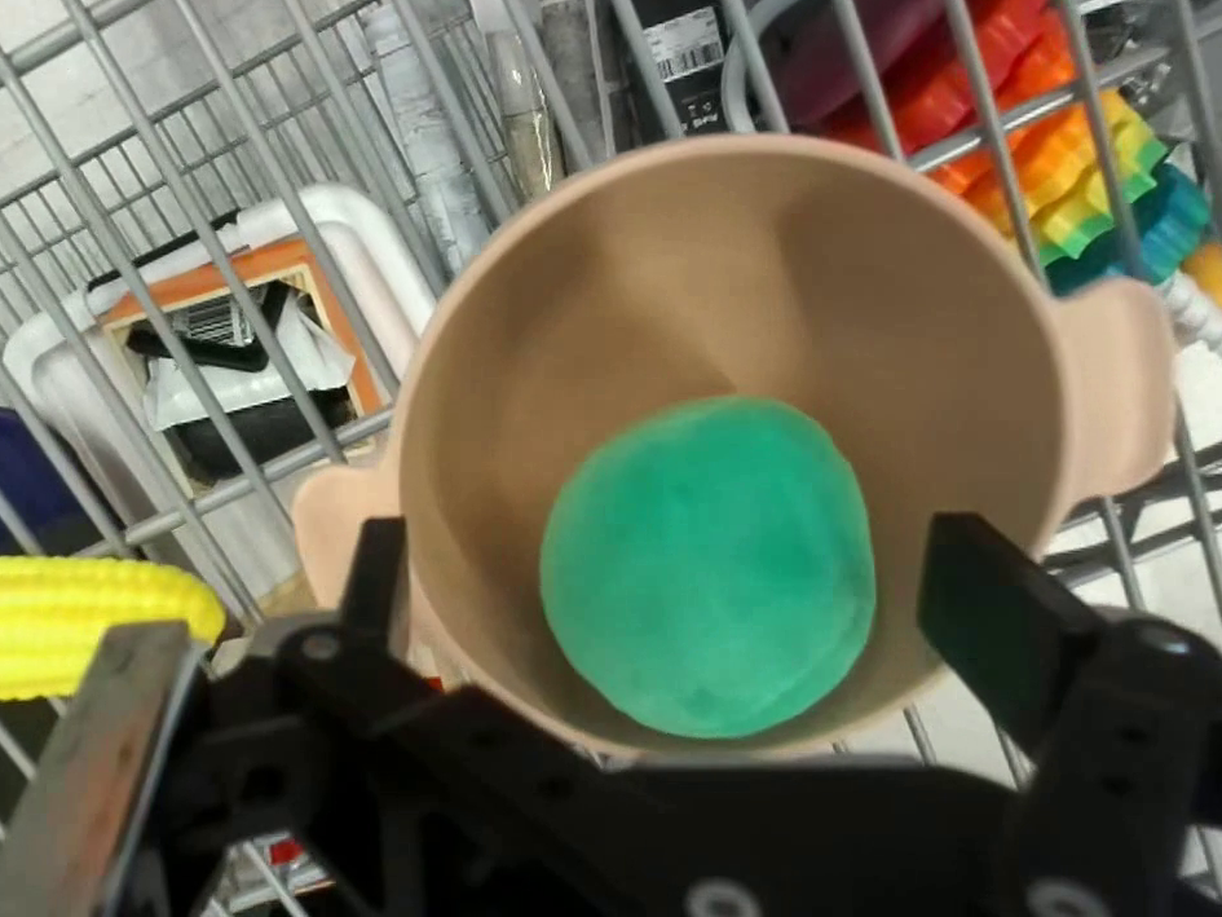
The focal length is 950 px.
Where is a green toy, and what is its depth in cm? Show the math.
Pixel: (709, 568)
Opposite edges: (556, 639), (865, 507)
Size in the image = √((865 - 556)² + (639 - 507)²) = 336 px
Actual size ≈ 6.8 cm
Distance = focal length · actual size / size in the image = 950 · 6.8 / 336 = 19.2 cm
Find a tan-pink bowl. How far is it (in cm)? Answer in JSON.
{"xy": [746, 265], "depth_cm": 18.8}
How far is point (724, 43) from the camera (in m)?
0.643
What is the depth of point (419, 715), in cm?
9.7
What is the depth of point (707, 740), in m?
0.197
